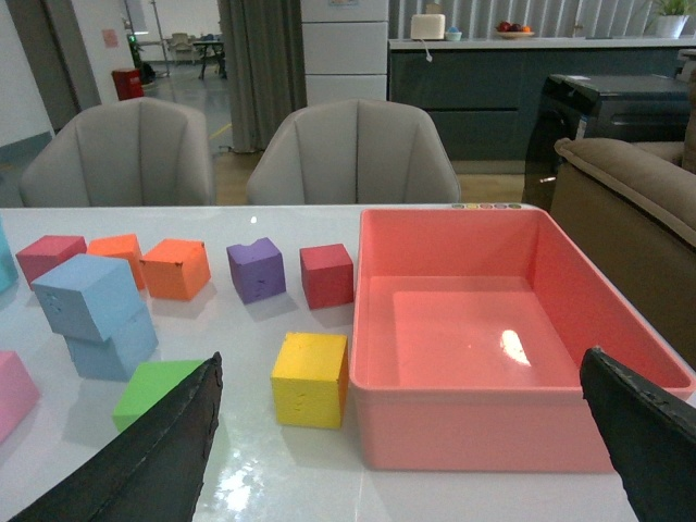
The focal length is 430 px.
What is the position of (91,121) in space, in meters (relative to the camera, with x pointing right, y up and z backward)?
(-0.621, 0.351, -1.038)

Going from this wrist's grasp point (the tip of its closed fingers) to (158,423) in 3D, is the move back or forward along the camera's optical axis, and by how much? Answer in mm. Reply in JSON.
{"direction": "back", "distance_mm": 24}

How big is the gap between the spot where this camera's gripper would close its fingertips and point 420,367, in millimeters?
389

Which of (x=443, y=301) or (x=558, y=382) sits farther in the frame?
(x=443, y=301)

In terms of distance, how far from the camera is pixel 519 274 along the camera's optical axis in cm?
62.0

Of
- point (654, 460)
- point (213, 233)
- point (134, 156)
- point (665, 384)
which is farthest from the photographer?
point (134, 156)

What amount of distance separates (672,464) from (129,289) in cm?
47.0

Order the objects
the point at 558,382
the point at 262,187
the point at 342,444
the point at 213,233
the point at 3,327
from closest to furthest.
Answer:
the point at 342,444
the point at 558,382
the point at 3,327
the point at 213,233
the point at 262,187

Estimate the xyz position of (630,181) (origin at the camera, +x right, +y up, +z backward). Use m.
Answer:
(0.834, 0.253, -1.272)

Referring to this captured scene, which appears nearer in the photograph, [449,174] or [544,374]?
[544,374]

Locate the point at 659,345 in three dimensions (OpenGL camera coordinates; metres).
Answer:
(0.244, -0.062, -0.336)

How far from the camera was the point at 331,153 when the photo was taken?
1056 mm

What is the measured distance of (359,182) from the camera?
3.576ft

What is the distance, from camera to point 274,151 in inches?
38.40

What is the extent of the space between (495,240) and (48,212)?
2.853 ft

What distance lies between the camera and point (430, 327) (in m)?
0.529

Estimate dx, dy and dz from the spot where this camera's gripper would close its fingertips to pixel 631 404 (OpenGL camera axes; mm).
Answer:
(46, -4, 19)

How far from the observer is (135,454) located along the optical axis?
0.228 ft

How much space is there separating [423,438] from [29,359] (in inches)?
17.78

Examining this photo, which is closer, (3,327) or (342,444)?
(342,444)

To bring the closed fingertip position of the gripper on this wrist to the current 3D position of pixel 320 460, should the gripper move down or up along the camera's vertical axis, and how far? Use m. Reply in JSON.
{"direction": "down", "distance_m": 0.147}

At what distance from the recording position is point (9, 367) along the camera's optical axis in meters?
0.398

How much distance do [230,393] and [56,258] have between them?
34.3 cm

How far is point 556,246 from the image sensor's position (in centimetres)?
52.9

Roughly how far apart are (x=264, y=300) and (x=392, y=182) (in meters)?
0.582

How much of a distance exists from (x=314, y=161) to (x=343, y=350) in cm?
73.6

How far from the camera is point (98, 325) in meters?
0.416
